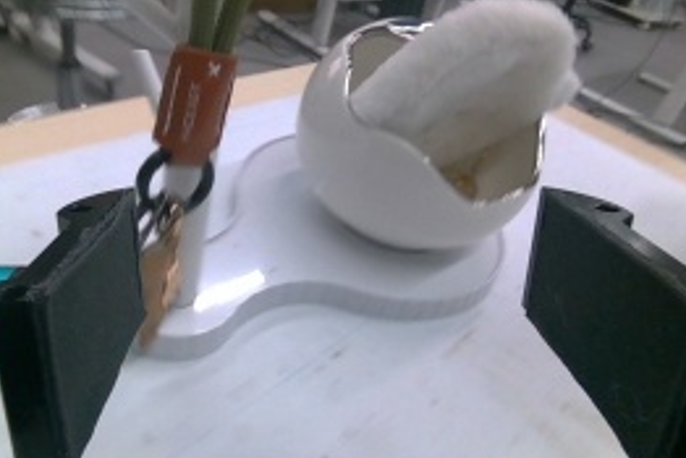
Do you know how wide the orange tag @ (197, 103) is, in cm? About 2.2 centimetres, judging by the image.
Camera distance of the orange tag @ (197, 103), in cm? Looks like 18.8 centimetres.
